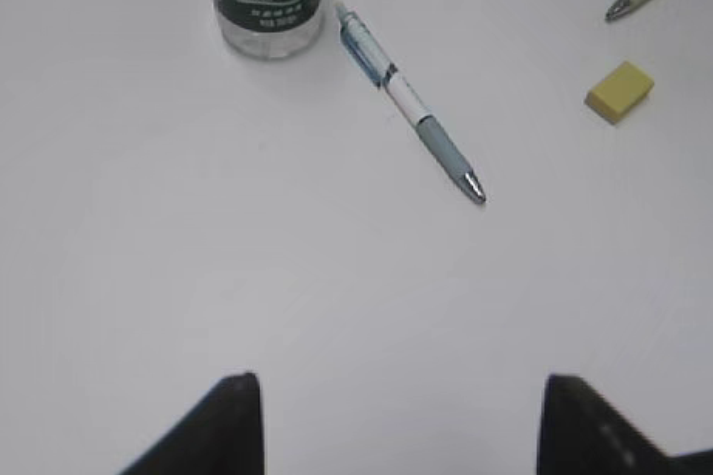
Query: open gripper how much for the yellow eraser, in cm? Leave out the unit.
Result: 2.2
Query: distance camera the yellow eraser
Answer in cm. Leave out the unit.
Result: 41.9
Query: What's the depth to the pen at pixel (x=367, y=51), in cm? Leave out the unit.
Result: 42.1
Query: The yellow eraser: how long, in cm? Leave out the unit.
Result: 3.5
